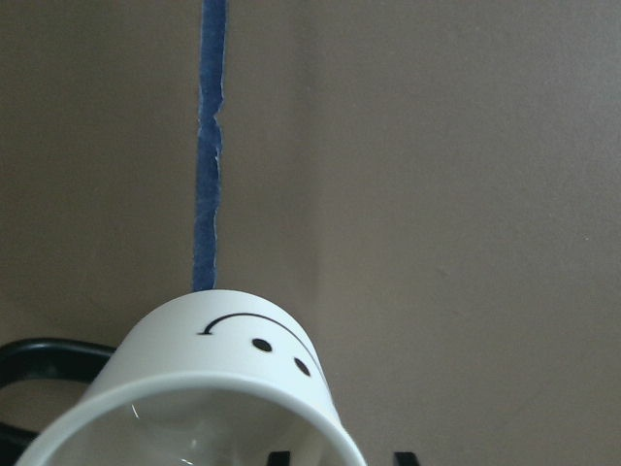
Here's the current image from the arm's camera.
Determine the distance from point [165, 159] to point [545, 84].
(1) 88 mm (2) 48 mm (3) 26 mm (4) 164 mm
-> 4
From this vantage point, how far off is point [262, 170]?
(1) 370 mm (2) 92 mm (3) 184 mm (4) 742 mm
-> 3
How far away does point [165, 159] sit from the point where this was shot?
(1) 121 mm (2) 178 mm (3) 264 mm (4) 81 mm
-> 2
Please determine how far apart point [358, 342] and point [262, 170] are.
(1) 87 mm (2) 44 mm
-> 1
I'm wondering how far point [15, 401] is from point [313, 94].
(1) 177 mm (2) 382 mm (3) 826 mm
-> 1
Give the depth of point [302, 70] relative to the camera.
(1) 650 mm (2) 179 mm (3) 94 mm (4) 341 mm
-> 2
